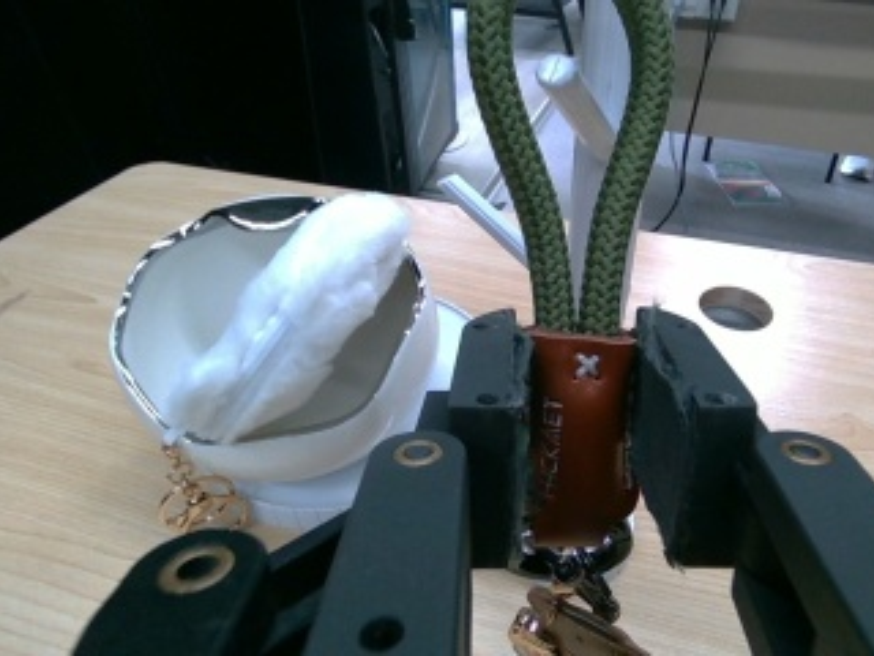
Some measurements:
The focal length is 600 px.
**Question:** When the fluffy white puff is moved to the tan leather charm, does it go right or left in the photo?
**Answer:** right

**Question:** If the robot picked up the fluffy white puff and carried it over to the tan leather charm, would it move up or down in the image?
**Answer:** down

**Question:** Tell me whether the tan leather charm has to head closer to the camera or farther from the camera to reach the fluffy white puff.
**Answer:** farther

